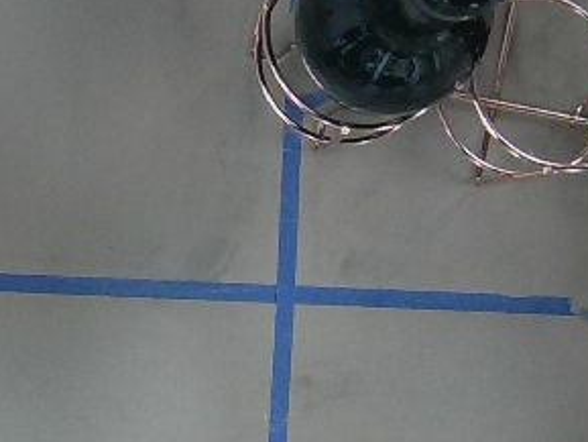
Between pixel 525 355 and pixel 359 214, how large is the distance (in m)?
0.118

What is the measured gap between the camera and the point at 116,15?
500mm

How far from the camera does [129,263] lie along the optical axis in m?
0.498

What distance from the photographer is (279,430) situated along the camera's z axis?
50.3 cm

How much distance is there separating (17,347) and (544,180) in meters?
0.295

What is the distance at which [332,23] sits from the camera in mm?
342

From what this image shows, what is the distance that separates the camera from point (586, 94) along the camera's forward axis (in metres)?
0.520

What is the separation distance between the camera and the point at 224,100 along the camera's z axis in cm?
50.4

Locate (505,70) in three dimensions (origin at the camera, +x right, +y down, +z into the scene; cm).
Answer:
(11.0, -7.8, 51.6)

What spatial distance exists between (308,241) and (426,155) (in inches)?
3.03

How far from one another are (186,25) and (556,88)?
0.649ft

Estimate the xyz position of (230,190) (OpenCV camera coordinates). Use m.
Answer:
(-0.034, -0.016, 0.504)

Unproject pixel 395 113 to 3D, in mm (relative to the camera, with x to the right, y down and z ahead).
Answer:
(37, -40, 362)

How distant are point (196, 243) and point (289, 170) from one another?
0.207 ft

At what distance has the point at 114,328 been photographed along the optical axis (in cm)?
49.6

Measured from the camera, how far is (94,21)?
1.638ft

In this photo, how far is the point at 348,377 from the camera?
1.663ft

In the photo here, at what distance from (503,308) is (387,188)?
9.0 cm
